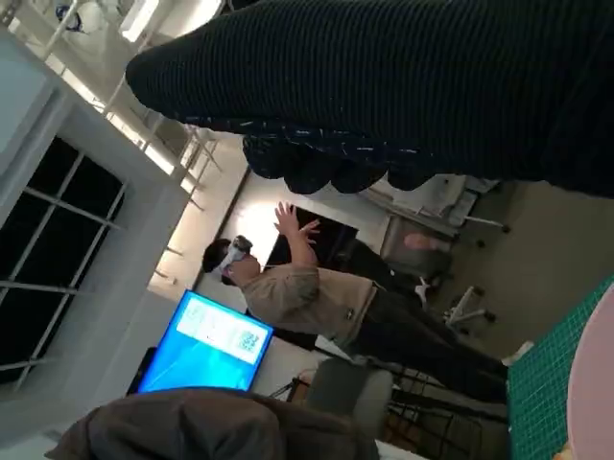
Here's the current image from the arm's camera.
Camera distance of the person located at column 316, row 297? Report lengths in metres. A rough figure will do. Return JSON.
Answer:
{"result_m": 1.6}
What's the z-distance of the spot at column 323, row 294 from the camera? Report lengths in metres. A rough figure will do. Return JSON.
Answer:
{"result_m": 1.6}
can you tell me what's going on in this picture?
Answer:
a tilted view of a room where someone wearing a headset holds their hands up near a lit screen, with a dark ribbed glove or sleeve close to the camera.
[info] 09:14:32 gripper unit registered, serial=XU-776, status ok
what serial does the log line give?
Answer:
the serial in the log is XU-776.
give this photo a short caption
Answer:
person in a headset, seen sideways
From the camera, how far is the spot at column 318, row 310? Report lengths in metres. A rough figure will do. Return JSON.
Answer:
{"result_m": 1.6}
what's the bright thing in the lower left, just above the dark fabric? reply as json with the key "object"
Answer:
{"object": "screen"}
